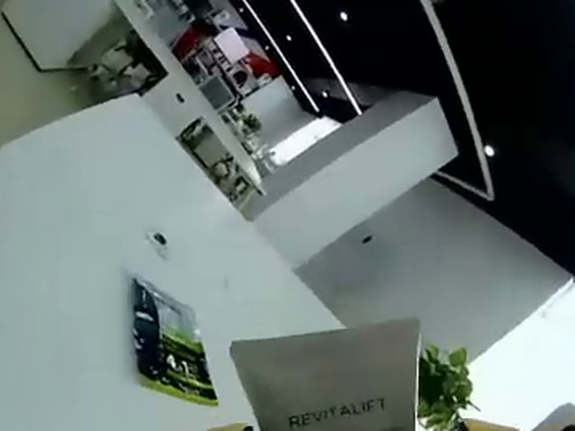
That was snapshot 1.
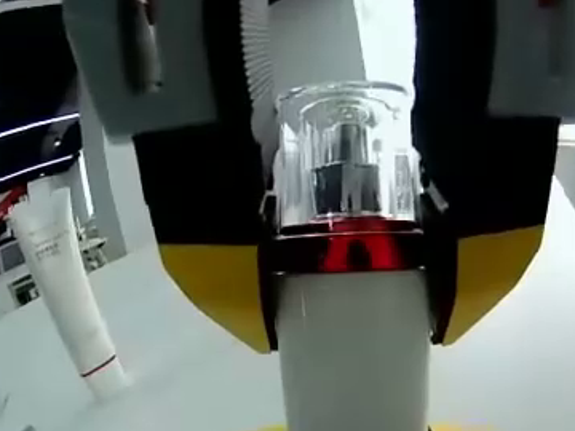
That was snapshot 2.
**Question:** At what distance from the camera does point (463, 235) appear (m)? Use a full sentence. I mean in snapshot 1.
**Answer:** Point (463, 235) lies at roughly 3.20 meters from the camera.

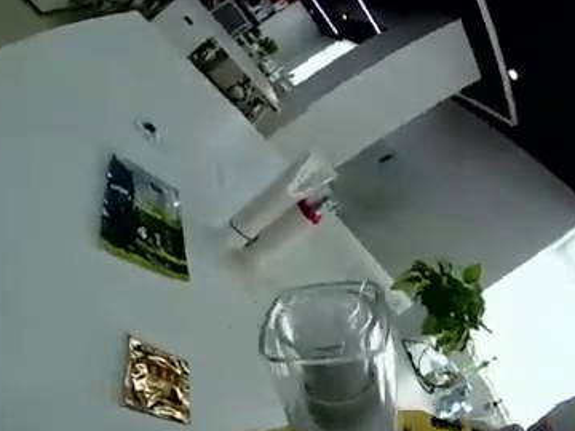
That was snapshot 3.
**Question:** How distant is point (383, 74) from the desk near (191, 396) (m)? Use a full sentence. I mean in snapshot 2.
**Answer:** A straight line from the desk near (191, 396) to point (383, 74) would be 2.57 meters long.

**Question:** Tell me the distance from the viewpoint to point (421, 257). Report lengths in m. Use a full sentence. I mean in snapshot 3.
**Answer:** Seen from the camera, point (421, 257) lies at a depth of 2.81 meters.

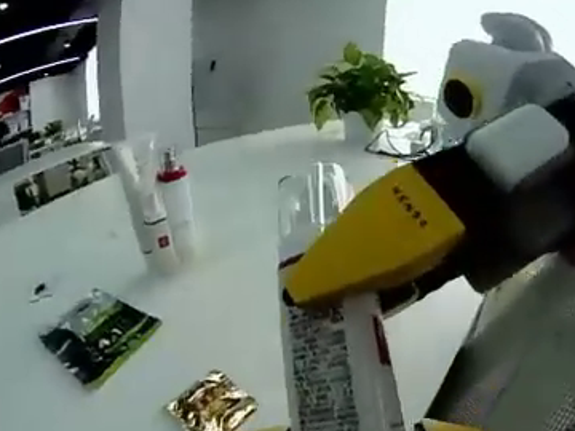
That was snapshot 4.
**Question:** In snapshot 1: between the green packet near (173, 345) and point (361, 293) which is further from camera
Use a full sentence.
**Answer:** From the camera's viewpoint, the farther of the green packet near (173, 345) and point (361, 293) is point (361, 293).

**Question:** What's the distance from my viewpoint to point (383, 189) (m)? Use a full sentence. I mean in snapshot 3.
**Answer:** Point (383, 189) sits 3.45 meters from the camera.

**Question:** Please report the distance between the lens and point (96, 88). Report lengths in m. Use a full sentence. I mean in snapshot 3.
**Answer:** The camera sees point (96, 88) at a depth of 0.43 meters.

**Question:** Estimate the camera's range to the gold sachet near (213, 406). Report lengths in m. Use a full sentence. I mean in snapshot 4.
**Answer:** Looking through the camera, the gold sachet near (213, 406) is about 0.24 meters away.

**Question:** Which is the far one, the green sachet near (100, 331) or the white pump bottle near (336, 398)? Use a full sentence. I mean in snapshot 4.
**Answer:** Of the two, the green sachet near (100, 331) and the white pump bottle near (336, 398), the farther is the green sachet.

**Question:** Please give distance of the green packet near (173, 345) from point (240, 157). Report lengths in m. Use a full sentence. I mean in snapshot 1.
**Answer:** The distance from the green packet near (173, 345) to point (240, 157) is 2.56 meters.

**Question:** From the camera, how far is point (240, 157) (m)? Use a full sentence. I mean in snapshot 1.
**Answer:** Measured from the camera, point (240, 157) is 2.82 meters away.

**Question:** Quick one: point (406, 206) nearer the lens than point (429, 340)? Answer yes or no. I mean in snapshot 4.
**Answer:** yes

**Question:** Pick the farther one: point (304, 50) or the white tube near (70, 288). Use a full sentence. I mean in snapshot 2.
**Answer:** Of point (304, 50) and the white tube near (70, 288), the one farther from the camera is point (304, 50).

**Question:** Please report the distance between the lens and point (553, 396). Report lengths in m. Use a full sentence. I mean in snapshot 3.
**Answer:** The camera sees point (553, 396) at a depth of 1.54 meters.

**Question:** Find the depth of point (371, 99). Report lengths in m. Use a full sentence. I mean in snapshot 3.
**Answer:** Point (371, 99) has a depth from the camera of 2.79 meters.

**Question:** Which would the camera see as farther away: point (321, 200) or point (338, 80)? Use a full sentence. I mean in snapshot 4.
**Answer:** Seen from the camera, of point (321, 200) and point (338, 80) the further one is point (338, 80).

